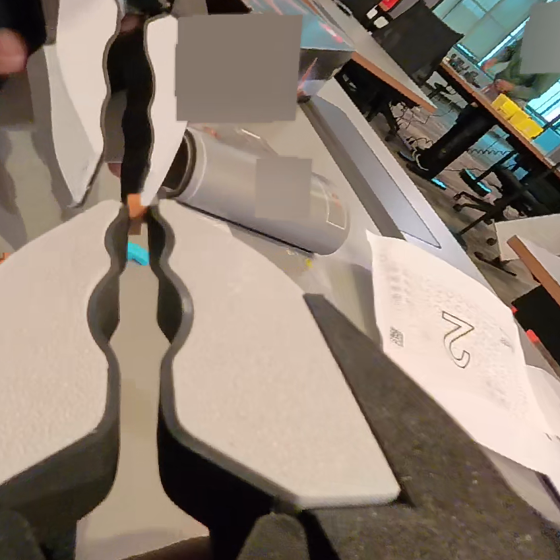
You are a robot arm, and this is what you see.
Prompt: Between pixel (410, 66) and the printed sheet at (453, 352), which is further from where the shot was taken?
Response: pixel (410, 66)

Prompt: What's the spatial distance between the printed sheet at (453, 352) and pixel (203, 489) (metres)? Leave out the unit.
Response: 0.377

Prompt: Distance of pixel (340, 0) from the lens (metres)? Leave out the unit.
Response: 3.603

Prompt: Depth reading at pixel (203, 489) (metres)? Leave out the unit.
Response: 0.073

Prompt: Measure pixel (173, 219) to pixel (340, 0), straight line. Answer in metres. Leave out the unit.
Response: 3.959

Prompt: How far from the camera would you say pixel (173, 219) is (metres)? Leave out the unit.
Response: 0.114

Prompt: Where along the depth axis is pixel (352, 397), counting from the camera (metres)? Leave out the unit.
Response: 0.083

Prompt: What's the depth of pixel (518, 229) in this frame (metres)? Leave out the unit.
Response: 4.356

